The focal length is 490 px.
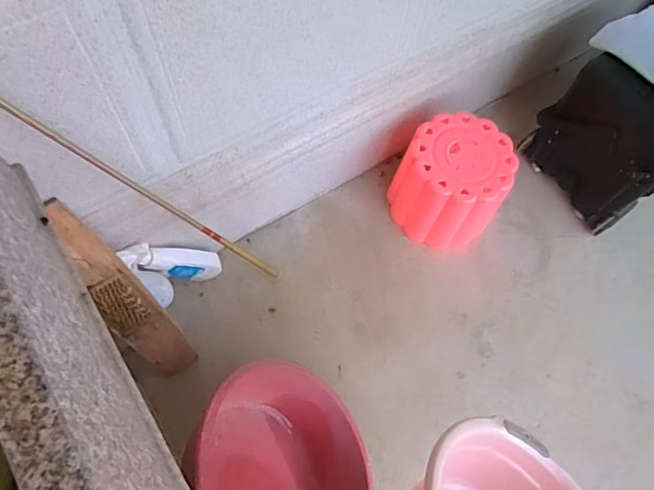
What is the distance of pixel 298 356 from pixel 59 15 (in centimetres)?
78.0

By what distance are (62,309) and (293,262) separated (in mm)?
717

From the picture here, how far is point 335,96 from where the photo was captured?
90.6 centimetres

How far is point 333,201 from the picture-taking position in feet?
4.00

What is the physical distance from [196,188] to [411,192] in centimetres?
47.5

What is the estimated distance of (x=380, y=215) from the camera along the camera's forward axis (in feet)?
4.00

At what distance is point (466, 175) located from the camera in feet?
3.39

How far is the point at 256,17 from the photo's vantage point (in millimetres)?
652

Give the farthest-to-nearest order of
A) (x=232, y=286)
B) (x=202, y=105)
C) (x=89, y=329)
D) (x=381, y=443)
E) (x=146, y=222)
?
(x=232, y=286) → (x=381, y=443) → (x=146, y=222) → (x=202, y=105) → (x=89, y=329)

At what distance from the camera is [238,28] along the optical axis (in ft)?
2.13

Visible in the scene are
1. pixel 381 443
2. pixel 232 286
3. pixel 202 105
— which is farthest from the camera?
pixel 232 286

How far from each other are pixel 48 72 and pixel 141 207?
0.32m

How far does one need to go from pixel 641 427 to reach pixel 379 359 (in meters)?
0.56

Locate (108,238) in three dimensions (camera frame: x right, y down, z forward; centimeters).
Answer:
(-38.5, -1.2, 86.0)

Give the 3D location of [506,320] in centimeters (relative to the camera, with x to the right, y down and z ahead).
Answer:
(41.2, 17.4, 112.1)

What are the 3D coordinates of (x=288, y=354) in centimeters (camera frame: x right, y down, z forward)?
(-8.4, 24.2, 108.4)

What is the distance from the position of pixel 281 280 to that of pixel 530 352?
23.07 inches

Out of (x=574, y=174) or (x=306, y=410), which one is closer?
(x=306, y=410)

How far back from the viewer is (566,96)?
112.3 cm

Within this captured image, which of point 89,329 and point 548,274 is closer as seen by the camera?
point 89,329

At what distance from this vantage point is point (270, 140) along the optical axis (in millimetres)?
899

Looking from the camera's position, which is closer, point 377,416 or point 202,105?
point 202,105

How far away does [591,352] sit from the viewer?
1100 mm
